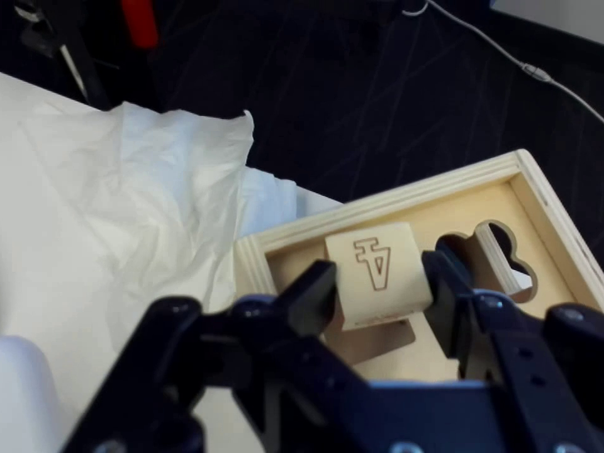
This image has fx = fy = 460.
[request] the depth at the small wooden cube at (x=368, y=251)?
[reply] Approx. 16.4 centimetres.
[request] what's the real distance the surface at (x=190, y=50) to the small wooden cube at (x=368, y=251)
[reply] Approx. 138.8 centimetres.
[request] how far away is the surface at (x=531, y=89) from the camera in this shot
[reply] Approx. 149.3 centimetres.
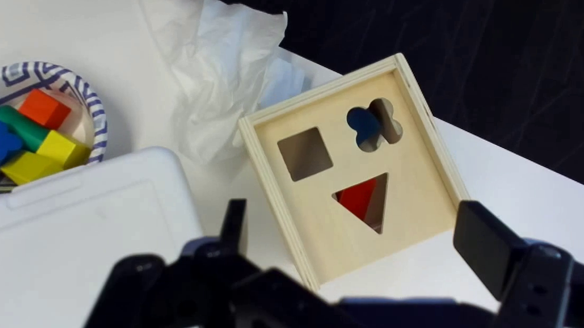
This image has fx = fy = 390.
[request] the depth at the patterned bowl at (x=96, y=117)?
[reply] Approx. 38.9 centimetres.
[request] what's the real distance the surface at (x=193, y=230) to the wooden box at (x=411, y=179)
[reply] Approx. 17.6 centimetres.
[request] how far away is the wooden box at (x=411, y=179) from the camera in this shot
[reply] Approx. 30.7 centimetres.
